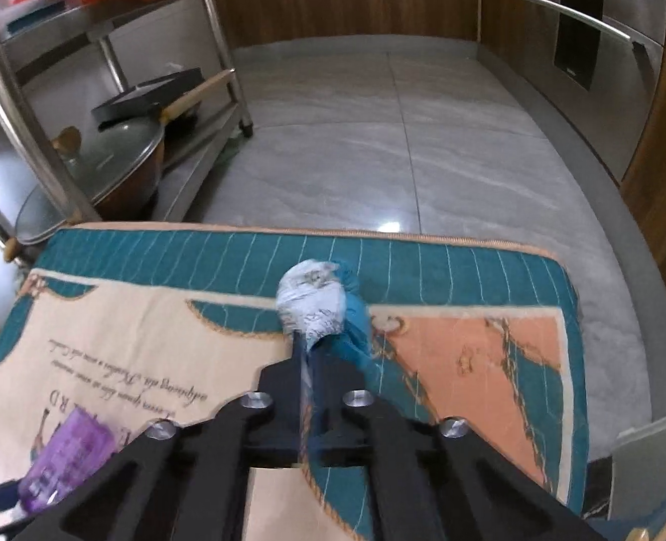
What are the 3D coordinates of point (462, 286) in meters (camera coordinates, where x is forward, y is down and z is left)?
(0.172, 0.010, -0.077)

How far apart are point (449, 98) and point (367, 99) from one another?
26.9cm

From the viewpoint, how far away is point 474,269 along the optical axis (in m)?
0.178

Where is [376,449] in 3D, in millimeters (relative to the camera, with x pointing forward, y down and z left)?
(62, 41, -11)

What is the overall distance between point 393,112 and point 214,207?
0.554 meters

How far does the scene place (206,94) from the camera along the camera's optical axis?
50.9cm

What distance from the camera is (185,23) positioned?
81.0 cm

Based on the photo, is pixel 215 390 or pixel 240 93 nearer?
pixel 215 390

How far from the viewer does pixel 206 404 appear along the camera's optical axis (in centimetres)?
15.0

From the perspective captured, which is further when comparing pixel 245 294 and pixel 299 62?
pixel 299 62

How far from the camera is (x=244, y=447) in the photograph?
6.4 centimetres

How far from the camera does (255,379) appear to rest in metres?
0.158

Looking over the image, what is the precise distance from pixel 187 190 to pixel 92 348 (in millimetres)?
387

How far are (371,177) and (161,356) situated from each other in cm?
54.0

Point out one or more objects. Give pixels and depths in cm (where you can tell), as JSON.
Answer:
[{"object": "crumpled wrapper", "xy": [315, 300], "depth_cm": 13.5}, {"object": "yellow-rimmed bin", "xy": [659, 513]}, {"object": "metal rack", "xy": [16, 105]}]

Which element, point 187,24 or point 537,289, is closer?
point 537,289

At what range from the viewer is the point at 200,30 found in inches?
36.25

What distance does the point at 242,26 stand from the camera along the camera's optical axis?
1067 mm
